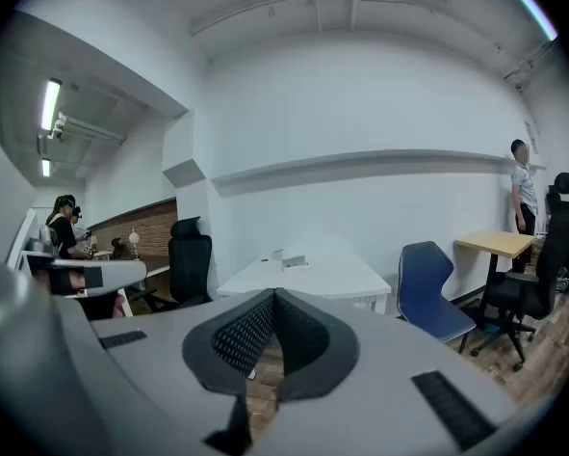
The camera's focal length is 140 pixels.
Looking at this photo, what's the depth of the point at (232, 234) in inches? Answer in a sentence.
From the look of it, the point at (232, 234) is 46.9 inches from the camera.
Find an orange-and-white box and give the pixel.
I don't see the orange-and-white box anywhere in the frame.
Where in the image do you see any table, and how far from the camera (in inches)?
(329, 274), 28.6 inches
